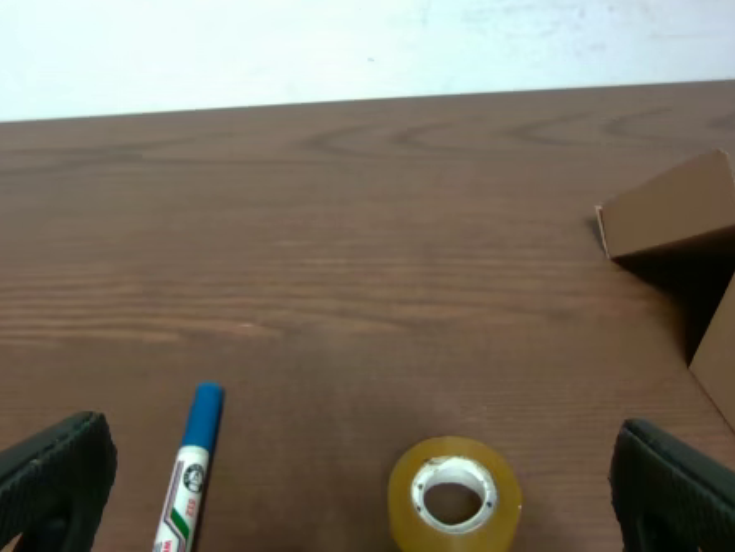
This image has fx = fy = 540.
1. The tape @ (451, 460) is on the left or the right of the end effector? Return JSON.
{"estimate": "right"}
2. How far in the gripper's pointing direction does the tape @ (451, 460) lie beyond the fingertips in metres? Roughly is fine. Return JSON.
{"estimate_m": 0.10}
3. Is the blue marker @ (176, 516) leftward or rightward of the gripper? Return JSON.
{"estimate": "left"}
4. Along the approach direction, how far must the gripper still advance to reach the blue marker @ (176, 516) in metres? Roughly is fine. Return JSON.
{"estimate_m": 0.09}
